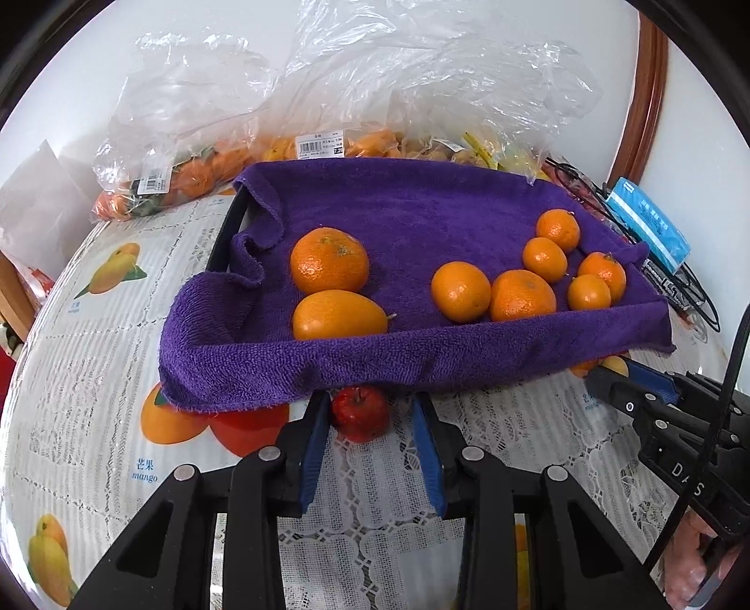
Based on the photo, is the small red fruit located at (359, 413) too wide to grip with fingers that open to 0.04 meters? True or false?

false

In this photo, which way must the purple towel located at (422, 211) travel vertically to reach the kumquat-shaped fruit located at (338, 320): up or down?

down

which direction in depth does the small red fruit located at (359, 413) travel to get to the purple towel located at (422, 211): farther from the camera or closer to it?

farther

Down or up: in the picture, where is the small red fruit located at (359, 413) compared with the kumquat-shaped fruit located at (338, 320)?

down

